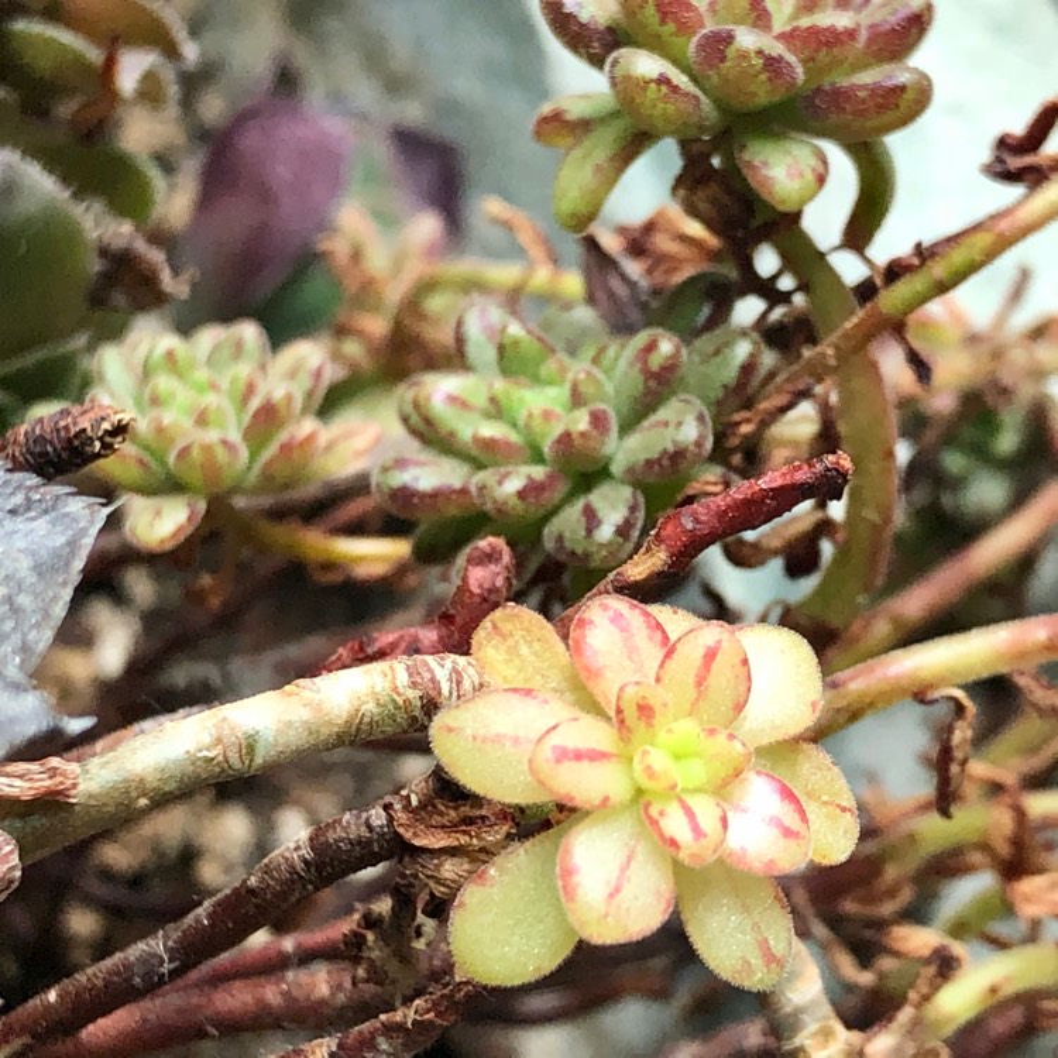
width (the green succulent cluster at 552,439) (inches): 1
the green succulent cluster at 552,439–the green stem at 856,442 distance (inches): 1
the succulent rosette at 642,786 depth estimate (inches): 4
